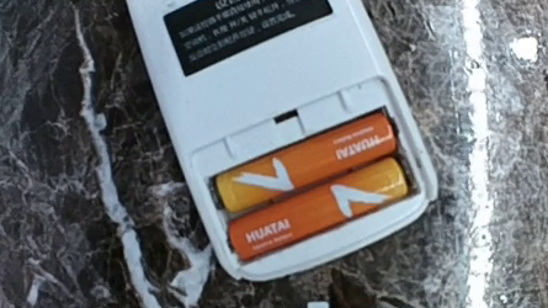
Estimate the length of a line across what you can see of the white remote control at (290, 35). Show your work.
Real size ≈ 5.2 cm
Edge pixels: (155, 87), (363, 7)
Size in the image = √((363 − 155)² + (87 − 7)²) = 223 px
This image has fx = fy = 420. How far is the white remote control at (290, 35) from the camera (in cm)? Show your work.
Distance from the camera = focal length × real size / size in the image = 420 × 5.2 / 223 = 9.8 cm
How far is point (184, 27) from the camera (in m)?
0.092
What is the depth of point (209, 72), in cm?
9.2
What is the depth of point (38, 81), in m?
0.110
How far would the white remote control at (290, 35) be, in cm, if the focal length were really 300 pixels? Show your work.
Distance from the camera = focal length × real size / size in the image = 300 × 5.2 / 223 = 7.0 cm
